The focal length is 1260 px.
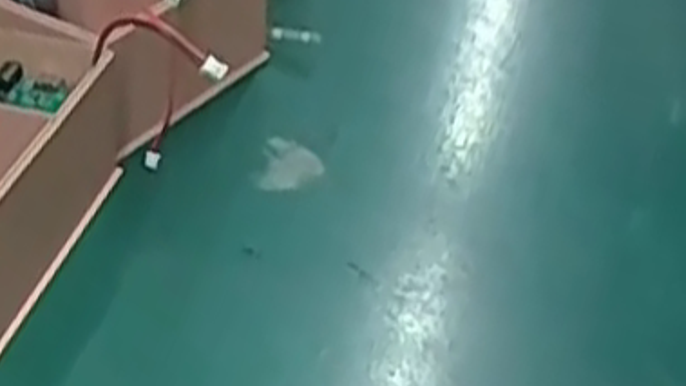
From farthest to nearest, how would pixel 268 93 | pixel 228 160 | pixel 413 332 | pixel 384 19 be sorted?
pixel 384 19 → pixel 268 93 → pixel 228 160 → pixel 413 332

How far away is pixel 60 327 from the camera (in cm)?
36.6

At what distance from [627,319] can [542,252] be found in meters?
0.034

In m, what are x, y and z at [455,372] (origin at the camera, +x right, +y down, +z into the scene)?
(0.032, 0.052, 0.365)

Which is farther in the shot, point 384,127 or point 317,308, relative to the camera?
point 384,127

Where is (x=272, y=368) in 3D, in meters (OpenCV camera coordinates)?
(-0.021, 0.051, 0.368)

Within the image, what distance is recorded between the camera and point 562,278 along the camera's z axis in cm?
40.8

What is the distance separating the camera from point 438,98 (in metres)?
0.518

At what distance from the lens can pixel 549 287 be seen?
40.3 cm

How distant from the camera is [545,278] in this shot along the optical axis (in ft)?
1.327

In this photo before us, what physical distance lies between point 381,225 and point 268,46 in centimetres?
12.6

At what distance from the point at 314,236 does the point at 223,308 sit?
4.5 centimetres

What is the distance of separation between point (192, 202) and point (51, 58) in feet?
0.221

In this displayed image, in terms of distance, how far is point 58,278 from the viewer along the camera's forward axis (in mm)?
383

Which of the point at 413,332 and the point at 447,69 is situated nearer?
the point at 413,332

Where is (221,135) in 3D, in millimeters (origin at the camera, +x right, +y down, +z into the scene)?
(-45, -22, 468)

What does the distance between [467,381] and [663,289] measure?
9.1cm

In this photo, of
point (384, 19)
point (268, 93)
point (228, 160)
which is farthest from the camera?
point (384, 19)

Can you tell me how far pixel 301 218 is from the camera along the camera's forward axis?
0.422m

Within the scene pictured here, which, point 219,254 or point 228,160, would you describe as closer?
point 219,254

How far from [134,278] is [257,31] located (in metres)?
0.152

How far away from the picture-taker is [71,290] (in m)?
0.379

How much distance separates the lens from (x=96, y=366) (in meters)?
0.357
